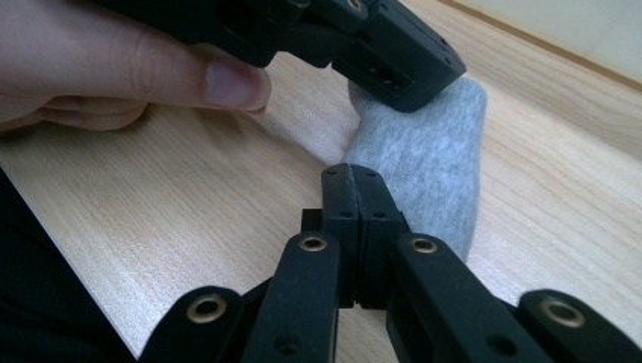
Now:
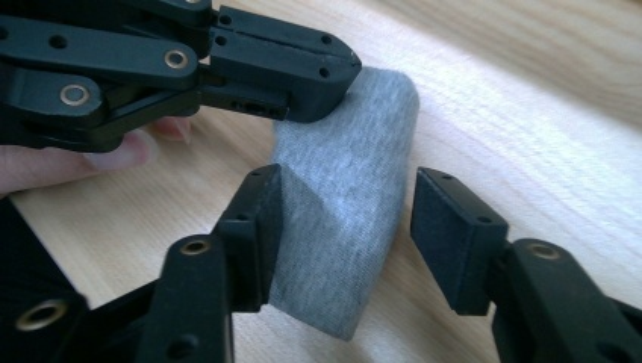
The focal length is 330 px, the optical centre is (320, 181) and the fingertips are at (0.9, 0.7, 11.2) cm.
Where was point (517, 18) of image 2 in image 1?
[528, 73]
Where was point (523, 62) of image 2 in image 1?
[539, 101]
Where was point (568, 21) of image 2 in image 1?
[565, 80]
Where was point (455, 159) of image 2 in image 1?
[495, 161]
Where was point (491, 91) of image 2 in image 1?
[518, 117]
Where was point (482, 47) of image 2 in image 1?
[506, 87]
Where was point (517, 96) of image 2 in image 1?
[538, 122]
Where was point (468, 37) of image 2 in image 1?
[494, 78]
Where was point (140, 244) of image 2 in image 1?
[166, 212]
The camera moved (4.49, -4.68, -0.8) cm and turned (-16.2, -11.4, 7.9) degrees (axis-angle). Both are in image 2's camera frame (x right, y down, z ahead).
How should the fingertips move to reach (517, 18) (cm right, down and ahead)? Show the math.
In image 1: (528, 73)
Lens distortion: small
Corrected for the turn = (528, 73) rotated by (16.2, 11.4, -7.9) degrees = (656, -125)
Parallax in y = -125 − 18 = -143 px
Pixels from centre = -125 − 181 = -306 px
Depth = (focal length × move down − pixels from centre × move ahead) / parallax = (330 × (-4.68) − (-306) × (-0.8)) / (-143) = (-1544.4 − 244.8) / (-143) = -1789.2 / (-143) = 12.5 cm
Right of the camera = (x − centre x) × depth / focal length = (517 − 320) × 12.5 / 330 = 7.5 cm
Down from the camera = (y − centre y) × depth / focal length = (18 − 181) × 12.5 / 330 = -6.2 cm
Offset = (right, down, depth) − fingertips = (7.5, -6.2, 12.5) − (0.9, 0.7, 11.2) = (6.6, -6.9, 1.3) cm
Is that point where the fingertips would close? no
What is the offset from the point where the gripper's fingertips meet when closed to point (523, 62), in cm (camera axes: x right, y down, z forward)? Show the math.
In image 1: (539, 101)
Lens distortion: small
Corrected for the turn = (539, 101) rotated by (16.2, 11.4, -7.9) degrees = (670, -84)
Parallax in x = 670 − 523 = 147 px
Pixels from centre = 670 − 320 = 350 px
Depth = (focal length × move right − pixels from centre × move ahead) / parallax = (330 × 4.49 − 350 × (-0.8)) / 147 = (1481.7 − (-280)) / 147 = 1761.7 / 147 = 12.0 cm
Right of the camera = (x − centre x) × depth / focal length = (523 − 320) × 12.0 / 330 = 7.4 cm
Down from the camera = (y − centre y) × depth / focal length = (62 − 181) × 12.0 / 330 = -4.3 cm
Offset = (right, down, depth) − fingertips = (7.4, -4.3, 12.0) − (0.9, 0.7, 11.2) = (6.5, -5.0, 0.8) cm
Is that point where the fingertips would close? no
